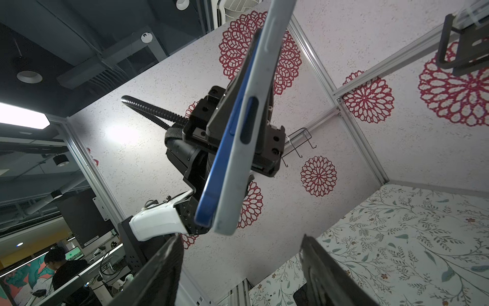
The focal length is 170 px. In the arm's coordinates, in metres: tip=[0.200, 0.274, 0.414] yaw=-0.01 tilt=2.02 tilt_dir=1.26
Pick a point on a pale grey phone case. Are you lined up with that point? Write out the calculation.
Pale grey phone case: at (247, 164)
Going straight down, the gripper lands: below the picture
Offset right in the picture ≈ 0.025 m
Offset up in the picture ≈ -0.020 m, after correcting for the viewing angle (in raw pixels, the point is above the landing spot)
Picture right, in the arm's axes = (cos(yaw), sin(yaw)) = (cos(-0.01), sin(-0.01)) = (1.000, -0.010)
Picture up, in the arm's axes = (-sin(yaw), cos(yaw)) = (0.010, 1.000)
Move = offset right · picture right + offset up · picture up = 0.025 · (1.000, -0.010) + (-0.020) · (0.010, 1.000) = (0.025, -0.020) m
Target = tip + move = (0.200, 0.274) + (0.025, -0.020) = (0.225, 0.254) m
Distance to move = √(0.025² + (-0.020)²) = 0.032 m
Lined up (within 0.02 m)? 0.032 ≥ 0.02, so no
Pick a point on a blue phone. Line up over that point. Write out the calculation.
Blue phone: at (225, 148)
Going straight down, the gripper lands: below the picture
Offset right in the picture ≈ 0.019 m
Offset up in the picture ≈ -0.020 m, after correcting for the viewing angle (in raw pixels, the point is above the landing spot)
Picture right, in the arm's axes = (cos(yaw), sin(yaw)) = (cos(-0.01), sin(-0.01)) = (1.000, -0.010)
Picture up, in the arm's axes = (-sin(yaw), cos(yaw)) = (0.010, 1.000)
Move = offset right · picture right + offset up · picture up = 0.019 · (1.000, -0.010) + (-0.020) · (0.010, 1.000) = (0.019, -0.020) m
Target = tip + move = (0.200, 0.274) + (0.019, -0.020) = (0.219, 0.254) m
Distance to move = √(0.019² + (-0.020)²) = 0.028 m
Lined up before moving (within 0.02 m)? 0.028 ≥ 0.02, so no
